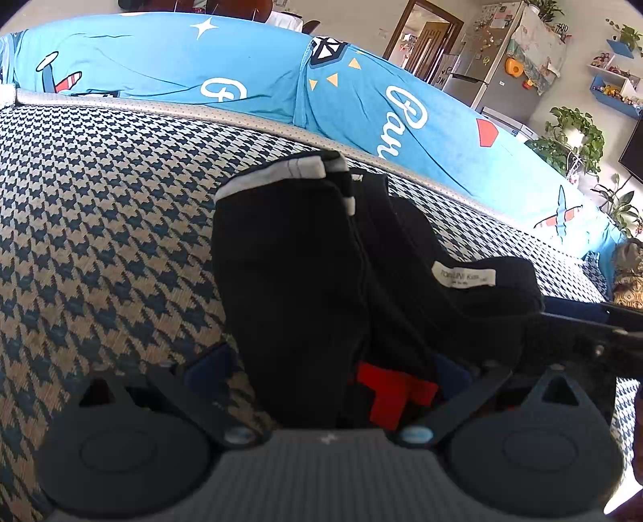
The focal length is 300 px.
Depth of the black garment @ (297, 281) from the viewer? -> 13.2 centimeters
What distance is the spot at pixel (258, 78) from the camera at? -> 37.7 centimeters
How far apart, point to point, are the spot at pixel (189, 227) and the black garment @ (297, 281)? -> 13.0 centimeters
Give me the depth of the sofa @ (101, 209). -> 18.8 centimeters
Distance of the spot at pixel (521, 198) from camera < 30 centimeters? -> No
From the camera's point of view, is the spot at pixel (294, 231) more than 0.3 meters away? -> No
